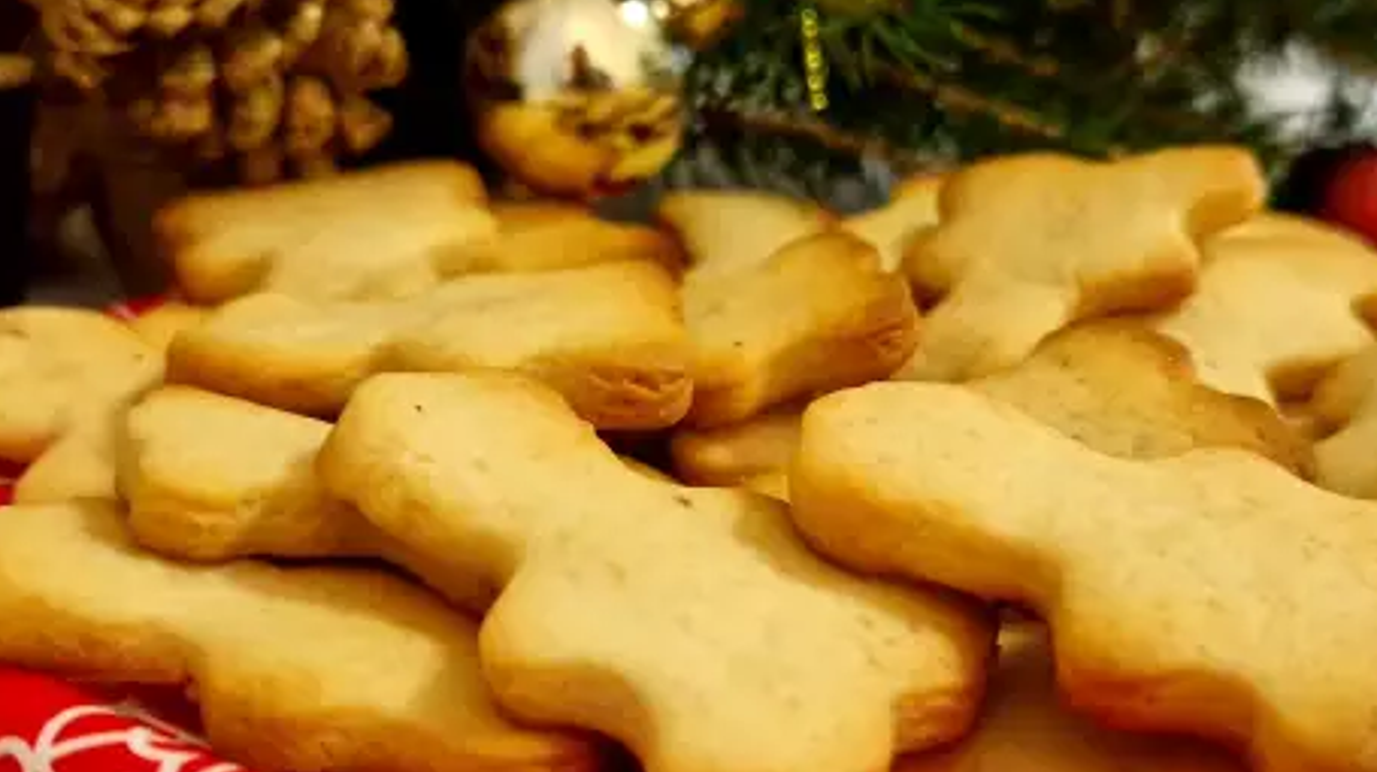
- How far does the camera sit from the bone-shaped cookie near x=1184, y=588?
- roughly 32.2 centimetres
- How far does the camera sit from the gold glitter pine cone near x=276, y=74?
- roughly 43.9 centimetres
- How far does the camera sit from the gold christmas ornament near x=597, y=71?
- roughly 44.5 centimetres
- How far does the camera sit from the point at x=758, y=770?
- roughly 30.7 centimetres
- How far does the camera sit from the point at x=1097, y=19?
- roughly 51.7 centimetres
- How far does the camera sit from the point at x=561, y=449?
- roughly 34.6 centimetres
